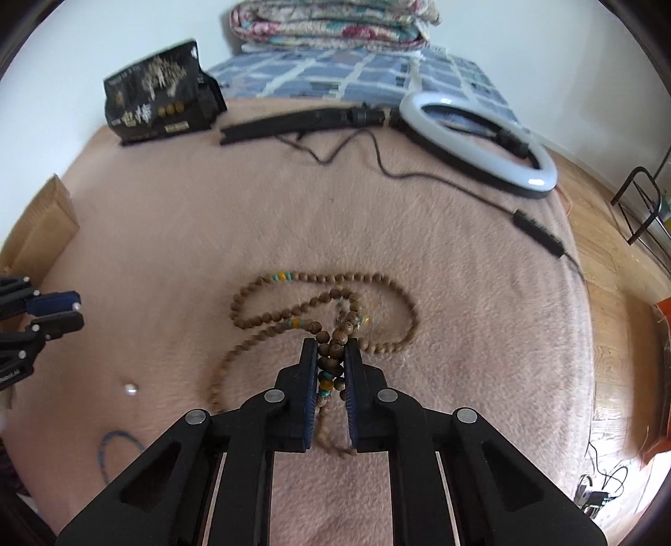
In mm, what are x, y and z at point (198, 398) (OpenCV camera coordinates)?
(-85, 76, 138)

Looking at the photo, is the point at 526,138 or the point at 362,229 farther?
the point at 526,138

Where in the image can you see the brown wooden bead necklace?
(336, 277)

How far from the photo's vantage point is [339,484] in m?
0.11

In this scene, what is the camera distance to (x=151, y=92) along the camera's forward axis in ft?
0.80

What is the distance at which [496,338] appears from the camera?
0.501 feet

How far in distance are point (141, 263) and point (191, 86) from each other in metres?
0.26

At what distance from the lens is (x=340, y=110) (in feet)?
0.88

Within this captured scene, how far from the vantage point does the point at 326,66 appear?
0.49m

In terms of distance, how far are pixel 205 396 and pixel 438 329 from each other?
0.518 ft

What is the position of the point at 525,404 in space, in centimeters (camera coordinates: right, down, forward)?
(13.8, 8.8, 12.7)

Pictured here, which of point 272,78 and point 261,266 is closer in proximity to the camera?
point 261,266

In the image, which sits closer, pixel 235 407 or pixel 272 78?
pixel 235 407

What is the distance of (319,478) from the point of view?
0.12 meters

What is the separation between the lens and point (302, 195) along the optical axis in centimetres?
22.3

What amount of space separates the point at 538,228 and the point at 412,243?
14.8 cm

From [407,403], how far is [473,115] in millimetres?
466

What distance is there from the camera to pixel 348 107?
0.888ft
